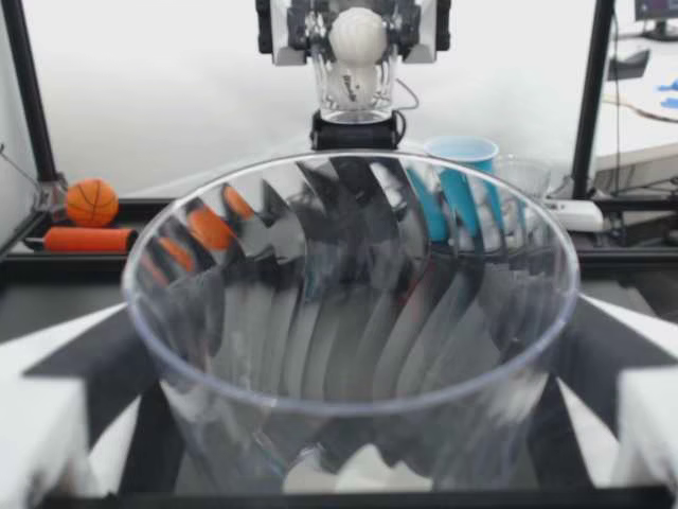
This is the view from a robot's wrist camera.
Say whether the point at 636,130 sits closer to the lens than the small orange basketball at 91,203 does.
nope

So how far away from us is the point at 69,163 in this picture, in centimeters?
95.9 centimeters

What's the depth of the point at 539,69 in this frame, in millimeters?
950 millimeters

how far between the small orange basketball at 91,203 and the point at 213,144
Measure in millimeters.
227 millimeters

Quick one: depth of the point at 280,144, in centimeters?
108.8 centimeters

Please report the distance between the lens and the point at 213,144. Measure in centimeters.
104.2 centimeters

